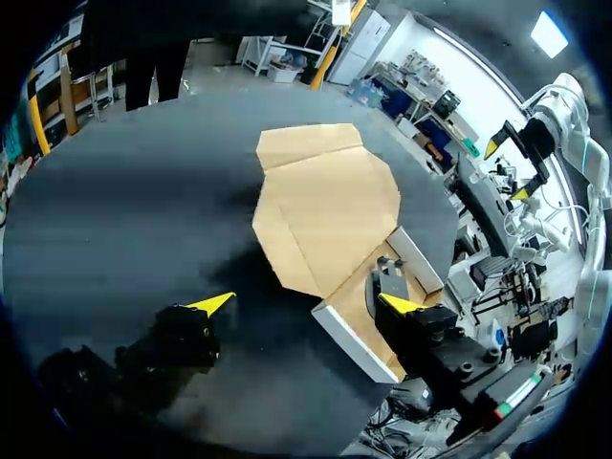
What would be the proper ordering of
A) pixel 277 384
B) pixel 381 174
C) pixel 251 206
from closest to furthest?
pixel 277 384 < pixel 251 206 < pixel 381 174

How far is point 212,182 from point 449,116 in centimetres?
480.9

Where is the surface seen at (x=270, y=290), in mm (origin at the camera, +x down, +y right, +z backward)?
(73, -42, -215)

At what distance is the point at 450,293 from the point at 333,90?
141.45 inches

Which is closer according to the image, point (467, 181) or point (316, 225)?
point (316, 225)

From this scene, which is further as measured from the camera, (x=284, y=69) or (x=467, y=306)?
(x=284, y=69)

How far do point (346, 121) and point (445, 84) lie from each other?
4.58 m

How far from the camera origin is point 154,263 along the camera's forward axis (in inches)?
6.79

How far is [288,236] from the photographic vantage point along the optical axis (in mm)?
180

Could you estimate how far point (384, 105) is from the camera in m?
3.61

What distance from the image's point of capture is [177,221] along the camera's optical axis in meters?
0.21

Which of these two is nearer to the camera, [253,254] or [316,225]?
[316,225]

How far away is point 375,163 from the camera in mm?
295

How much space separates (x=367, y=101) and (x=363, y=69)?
1.18m

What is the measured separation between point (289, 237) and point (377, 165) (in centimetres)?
20.2

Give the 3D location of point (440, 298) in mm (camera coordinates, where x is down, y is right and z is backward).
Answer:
(125, 223, -269)

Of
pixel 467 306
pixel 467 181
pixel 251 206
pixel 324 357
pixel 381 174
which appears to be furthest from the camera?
pixel 467 306

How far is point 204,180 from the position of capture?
0.25m

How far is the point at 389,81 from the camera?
3.34m

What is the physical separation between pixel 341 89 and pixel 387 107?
1090mm

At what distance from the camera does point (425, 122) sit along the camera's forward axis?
3294 millimetres

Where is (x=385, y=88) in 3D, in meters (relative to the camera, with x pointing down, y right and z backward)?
(-3.004, 1.727, -3.471)

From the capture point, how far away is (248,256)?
22.6cm
